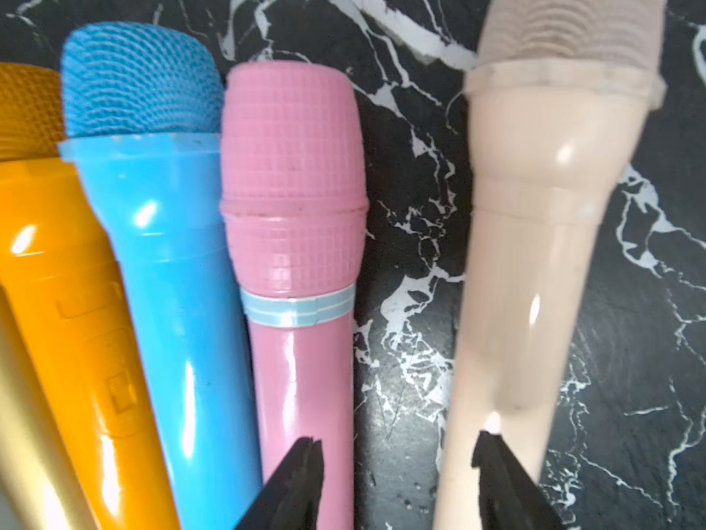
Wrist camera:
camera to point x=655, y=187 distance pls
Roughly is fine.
4 in from the camera.

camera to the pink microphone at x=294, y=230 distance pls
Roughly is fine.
4 in from the camera.

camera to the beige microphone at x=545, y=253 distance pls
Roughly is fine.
4 in from the camera.

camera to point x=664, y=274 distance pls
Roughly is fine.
5 in from the camera.

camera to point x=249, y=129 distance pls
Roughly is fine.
4 in from the camera.

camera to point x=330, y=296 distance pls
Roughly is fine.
5 in from the camera.

